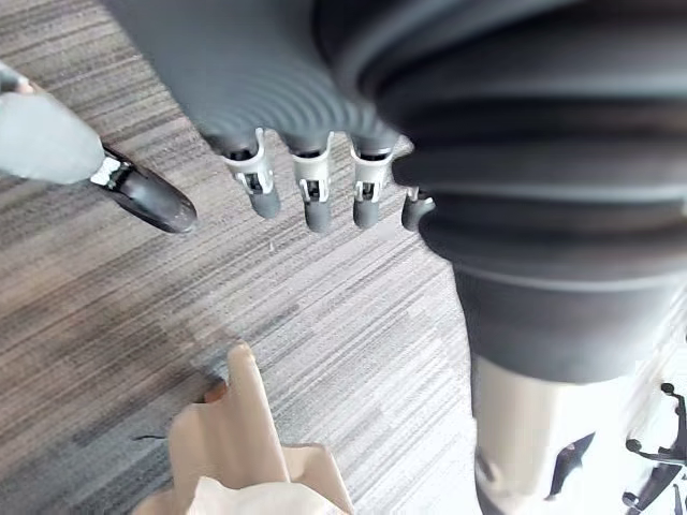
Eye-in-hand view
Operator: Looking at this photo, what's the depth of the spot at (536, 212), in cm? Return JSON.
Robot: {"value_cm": 5.0}
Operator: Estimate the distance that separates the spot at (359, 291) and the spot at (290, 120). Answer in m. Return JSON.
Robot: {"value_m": 0.588}
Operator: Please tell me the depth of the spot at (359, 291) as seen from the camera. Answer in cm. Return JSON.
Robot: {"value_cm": 67.2}
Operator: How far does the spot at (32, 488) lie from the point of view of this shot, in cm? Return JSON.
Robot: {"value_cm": 45.3}
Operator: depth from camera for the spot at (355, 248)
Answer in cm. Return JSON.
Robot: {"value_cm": 65.4}
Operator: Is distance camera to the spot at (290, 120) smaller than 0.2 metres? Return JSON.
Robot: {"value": true}
